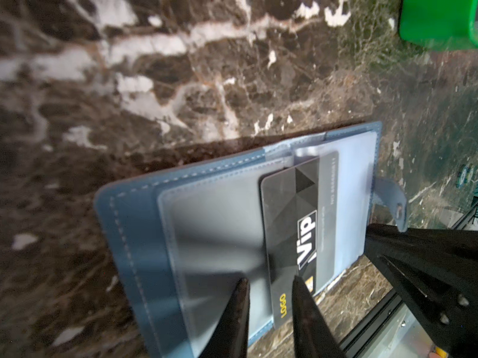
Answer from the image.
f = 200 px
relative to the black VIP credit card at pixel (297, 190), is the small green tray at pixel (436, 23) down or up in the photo up
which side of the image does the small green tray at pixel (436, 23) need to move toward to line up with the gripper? left
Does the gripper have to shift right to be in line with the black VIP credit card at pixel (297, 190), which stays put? yes
